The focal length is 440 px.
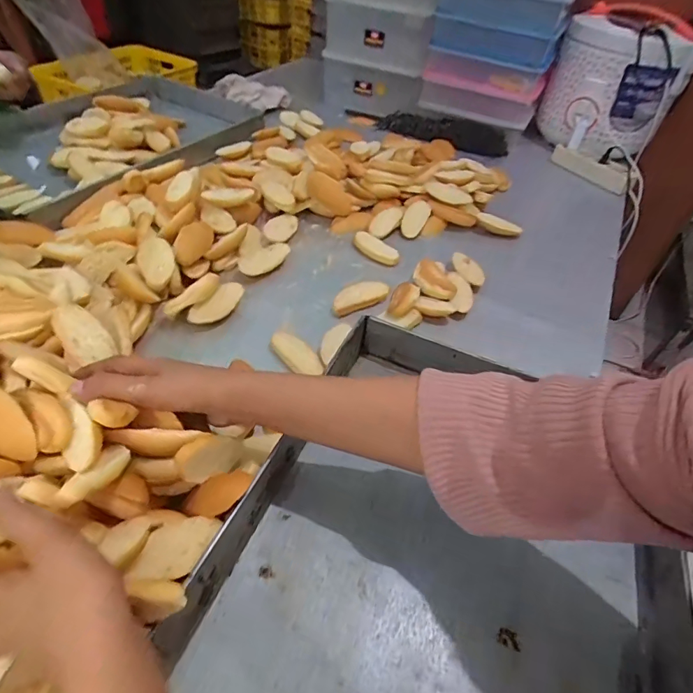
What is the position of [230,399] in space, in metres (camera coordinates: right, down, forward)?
(-0.096, 0.044, 0.368)

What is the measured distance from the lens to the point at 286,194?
816 mm

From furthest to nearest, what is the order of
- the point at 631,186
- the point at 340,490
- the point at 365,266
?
the point at 631,186, the point at 365,266, the point at 340,490

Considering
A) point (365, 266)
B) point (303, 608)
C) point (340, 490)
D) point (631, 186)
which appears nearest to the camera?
point (303, 608)

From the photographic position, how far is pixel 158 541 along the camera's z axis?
34.4 cm

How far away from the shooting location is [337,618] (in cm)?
38.0

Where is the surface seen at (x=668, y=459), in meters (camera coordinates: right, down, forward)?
(0.179, 0.062, 0.246)

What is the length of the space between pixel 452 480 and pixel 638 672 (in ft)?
0.781

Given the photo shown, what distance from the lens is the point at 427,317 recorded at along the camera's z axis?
65.7cm

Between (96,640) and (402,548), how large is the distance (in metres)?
0.288

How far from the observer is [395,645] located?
37.0 cm

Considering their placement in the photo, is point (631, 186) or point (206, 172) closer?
point (206, 172)

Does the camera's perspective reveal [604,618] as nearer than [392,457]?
No

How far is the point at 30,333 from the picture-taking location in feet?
1.526

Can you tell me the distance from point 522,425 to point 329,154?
0.724 meters

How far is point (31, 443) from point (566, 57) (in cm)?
129.7

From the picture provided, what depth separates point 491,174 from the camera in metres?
0.974

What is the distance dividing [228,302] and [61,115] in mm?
911

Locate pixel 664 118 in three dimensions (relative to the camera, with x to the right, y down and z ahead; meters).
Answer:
(0.763, -0.547, 1.063)

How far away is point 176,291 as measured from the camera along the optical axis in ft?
2.138

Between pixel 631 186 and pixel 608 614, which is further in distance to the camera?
pixel 631 186

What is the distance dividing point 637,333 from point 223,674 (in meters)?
1.826

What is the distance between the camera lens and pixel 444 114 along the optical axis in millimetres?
1166
